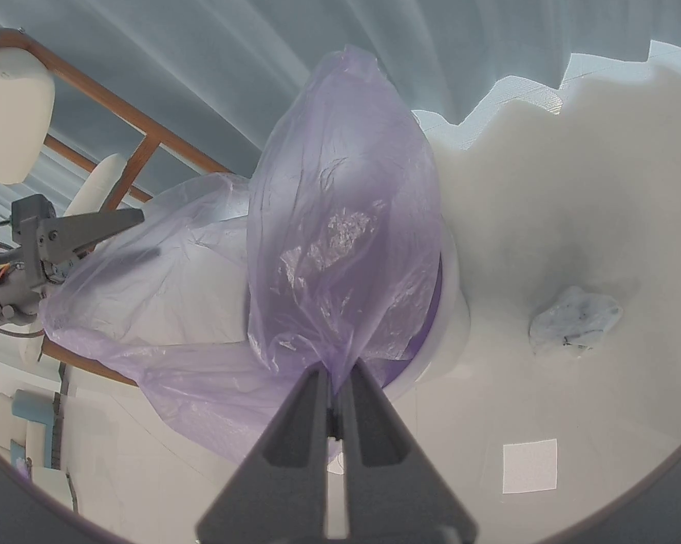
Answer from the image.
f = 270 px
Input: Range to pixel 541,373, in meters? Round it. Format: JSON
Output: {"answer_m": 0.27}
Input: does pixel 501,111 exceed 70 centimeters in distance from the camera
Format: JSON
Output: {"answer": false}
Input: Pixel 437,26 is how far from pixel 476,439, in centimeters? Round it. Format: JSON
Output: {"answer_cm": 57}
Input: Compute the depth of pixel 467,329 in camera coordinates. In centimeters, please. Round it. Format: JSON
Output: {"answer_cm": 35}
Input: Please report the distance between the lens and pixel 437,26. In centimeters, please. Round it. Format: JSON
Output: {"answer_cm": 28}
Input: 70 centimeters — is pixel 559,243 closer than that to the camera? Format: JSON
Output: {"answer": true}
